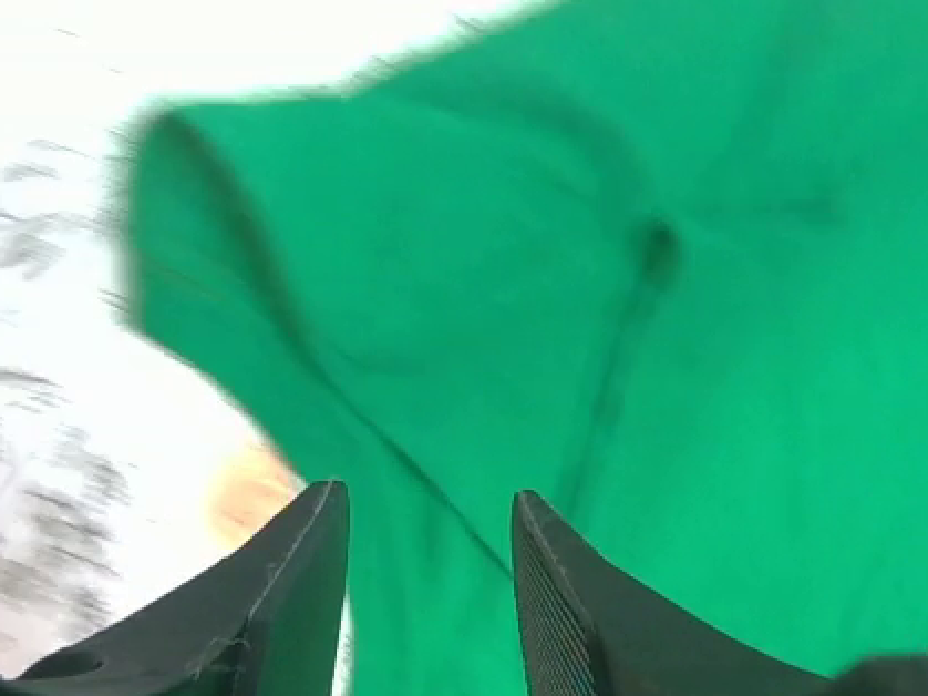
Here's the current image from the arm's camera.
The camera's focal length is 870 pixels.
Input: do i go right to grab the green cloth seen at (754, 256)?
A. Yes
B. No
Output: A. Yes
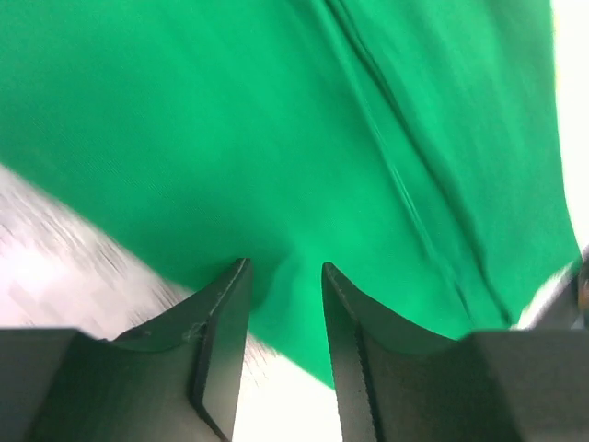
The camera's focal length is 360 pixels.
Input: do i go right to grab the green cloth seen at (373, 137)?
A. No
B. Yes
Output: B. Yes
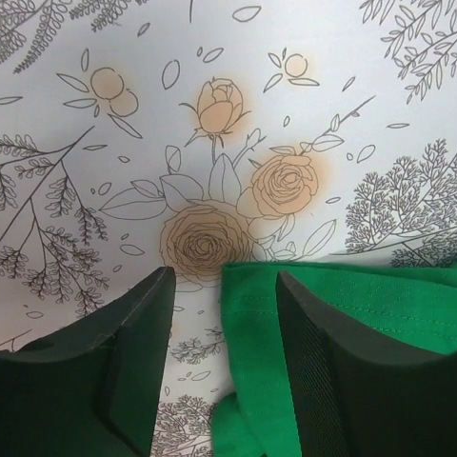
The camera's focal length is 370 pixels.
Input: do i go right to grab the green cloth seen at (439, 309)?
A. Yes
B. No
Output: A. Yes
